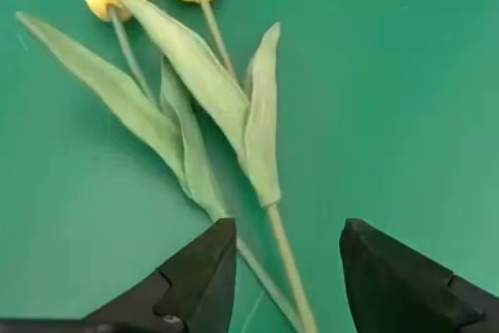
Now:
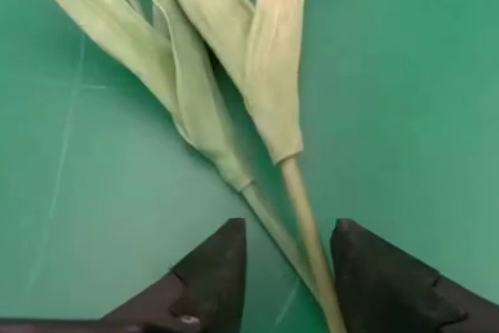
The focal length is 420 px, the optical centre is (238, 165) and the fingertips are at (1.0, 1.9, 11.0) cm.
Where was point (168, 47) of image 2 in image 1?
[176, 131]
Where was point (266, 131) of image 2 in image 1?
[256, 182]
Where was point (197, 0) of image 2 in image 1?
[209, 96]
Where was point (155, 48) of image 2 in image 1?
[168, 132]
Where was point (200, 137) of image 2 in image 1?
[198, 193]
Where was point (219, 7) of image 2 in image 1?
[225, 100]
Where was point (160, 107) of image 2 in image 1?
[169, 173]
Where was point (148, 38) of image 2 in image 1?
[164, 125]
